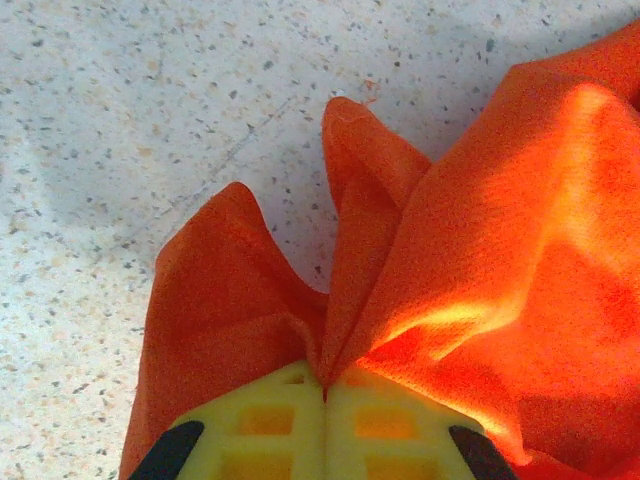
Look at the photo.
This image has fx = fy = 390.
[request] The speckled bench at <120, 100>: less than 6 cm from camera? (yes/no)
[reply] No.
[request] Is point <539, 209> more than 6 cm from where the picture was taken? (yes/no)
[reply] Yes.
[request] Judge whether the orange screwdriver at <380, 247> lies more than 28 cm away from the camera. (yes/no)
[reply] Not found.
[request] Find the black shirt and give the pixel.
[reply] Not found.
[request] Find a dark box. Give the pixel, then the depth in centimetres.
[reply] No dark box visible.
